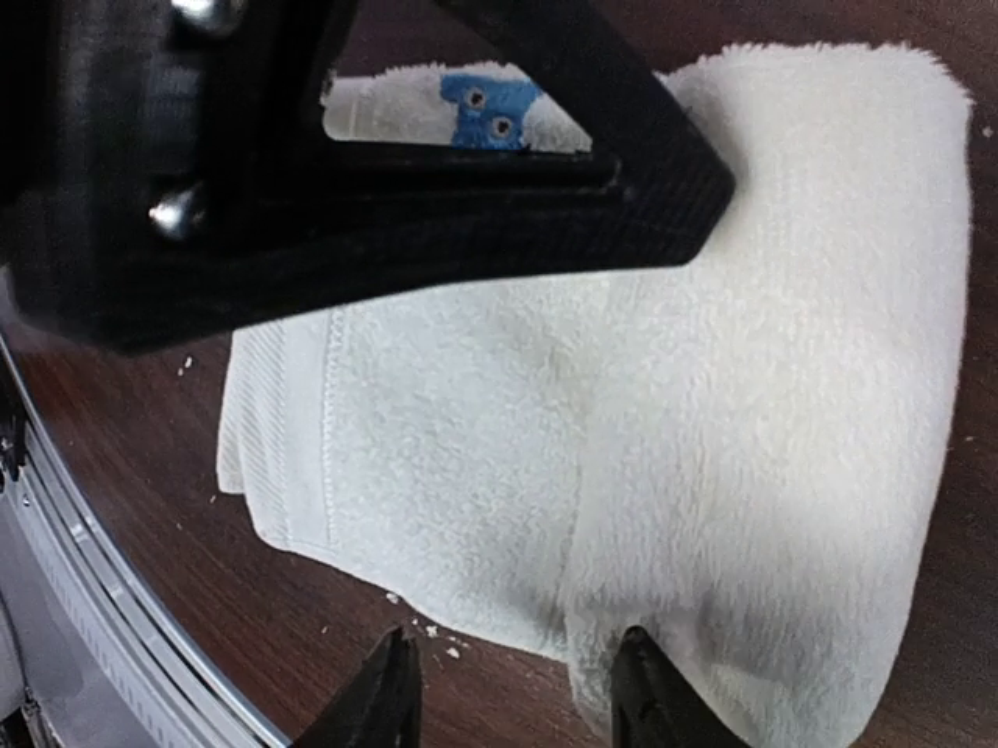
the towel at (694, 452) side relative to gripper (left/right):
right
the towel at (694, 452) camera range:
0.091 metres
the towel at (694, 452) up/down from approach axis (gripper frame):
up by 0.037 metres
